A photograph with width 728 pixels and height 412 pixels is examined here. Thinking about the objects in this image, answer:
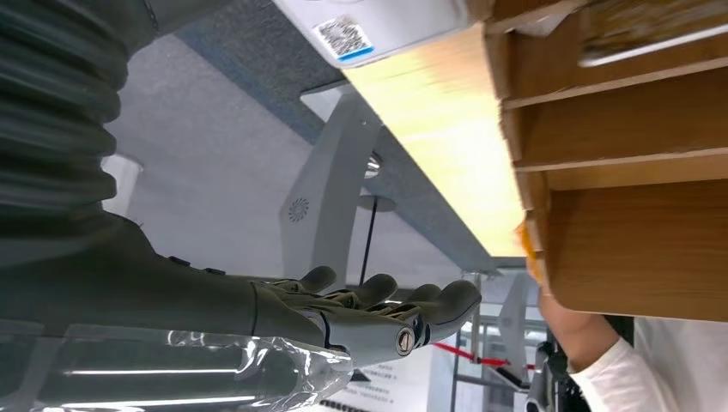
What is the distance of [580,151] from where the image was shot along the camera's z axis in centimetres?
10.8

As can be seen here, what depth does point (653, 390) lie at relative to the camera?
47.4 centimetres

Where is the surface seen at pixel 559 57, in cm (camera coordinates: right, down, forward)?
(5.4, -4.2, 10.0)

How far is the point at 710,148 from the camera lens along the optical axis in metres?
0.090

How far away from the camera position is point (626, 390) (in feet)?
1.560

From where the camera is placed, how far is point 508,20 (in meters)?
0.088

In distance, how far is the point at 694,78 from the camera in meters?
0.100

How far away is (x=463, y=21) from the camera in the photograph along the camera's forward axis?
15.1cm

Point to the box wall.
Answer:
(635,240)

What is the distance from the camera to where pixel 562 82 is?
3.78 inches
